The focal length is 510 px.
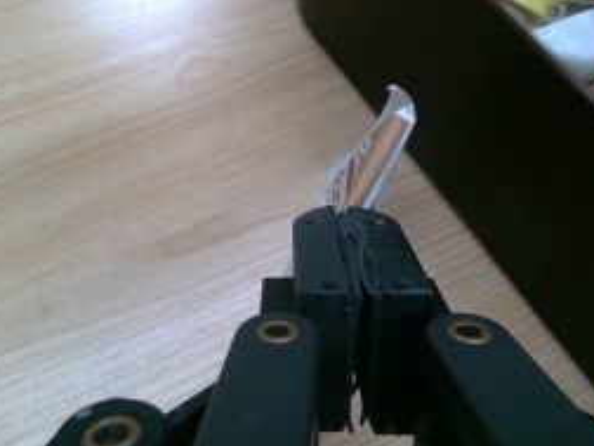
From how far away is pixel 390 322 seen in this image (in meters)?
0.078

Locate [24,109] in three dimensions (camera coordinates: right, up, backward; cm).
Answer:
(-8.7, 3.6, -16.3)

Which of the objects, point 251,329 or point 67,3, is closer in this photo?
point 251,329

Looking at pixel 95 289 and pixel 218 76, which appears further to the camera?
pixel 218 76

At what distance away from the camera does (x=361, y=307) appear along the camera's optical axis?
0.270 feet

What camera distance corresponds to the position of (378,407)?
81 millimetres

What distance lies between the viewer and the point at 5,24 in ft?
0.584

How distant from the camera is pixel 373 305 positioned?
79 mm

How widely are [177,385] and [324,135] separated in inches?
3.58

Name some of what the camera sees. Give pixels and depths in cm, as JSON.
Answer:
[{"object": "sachet", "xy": [373, 159], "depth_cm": 12.1}]

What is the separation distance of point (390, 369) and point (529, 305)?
0.297 feet

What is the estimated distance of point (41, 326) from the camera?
0.133 meters

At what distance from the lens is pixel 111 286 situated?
140 mm

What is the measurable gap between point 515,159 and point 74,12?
0.517ft

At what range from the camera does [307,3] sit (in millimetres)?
185

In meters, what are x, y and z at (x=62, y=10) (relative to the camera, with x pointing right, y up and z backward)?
(-0.085, 0.077, -0.184)

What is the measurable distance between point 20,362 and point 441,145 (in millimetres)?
130

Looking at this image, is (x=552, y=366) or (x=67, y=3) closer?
(x=552, y=366)
